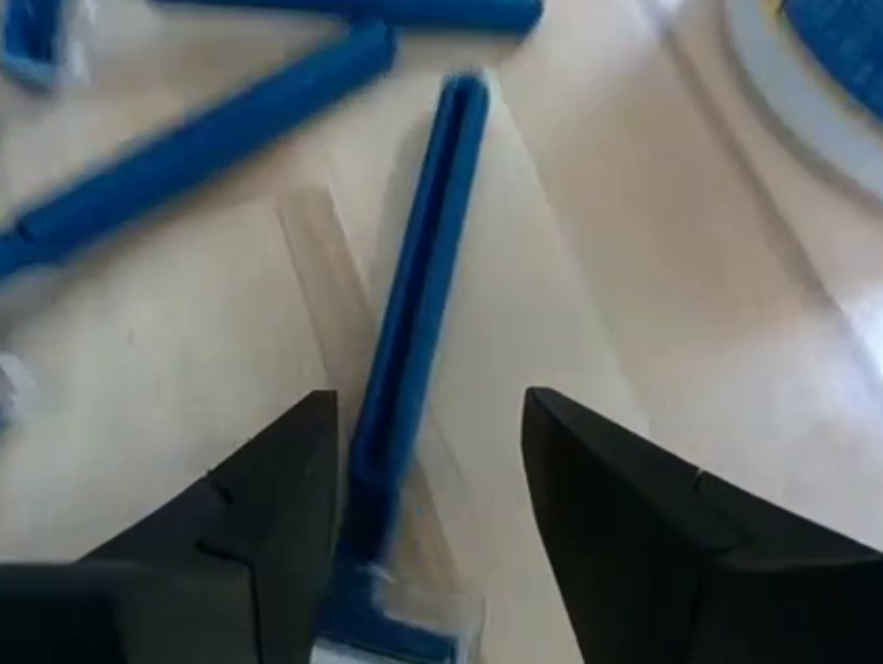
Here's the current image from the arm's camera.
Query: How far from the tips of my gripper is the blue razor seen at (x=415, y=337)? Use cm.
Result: 1.9 cm
